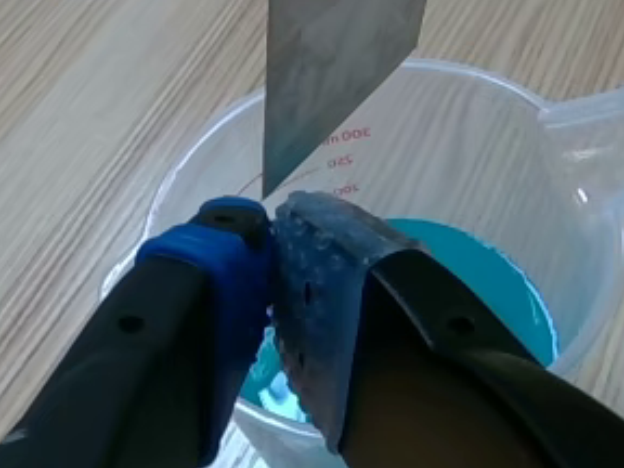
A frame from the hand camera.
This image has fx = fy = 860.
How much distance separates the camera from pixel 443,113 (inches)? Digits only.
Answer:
7.9
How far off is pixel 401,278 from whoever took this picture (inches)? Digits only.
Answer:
4.0
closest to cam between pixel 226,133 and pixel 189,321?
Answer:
pixel 189,321
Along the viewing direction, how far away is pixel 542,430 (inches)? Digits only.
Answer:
3.0
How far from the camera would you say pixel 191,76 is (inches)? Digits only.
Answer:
13.0
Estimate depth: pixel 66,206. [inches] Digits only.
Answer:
11.8
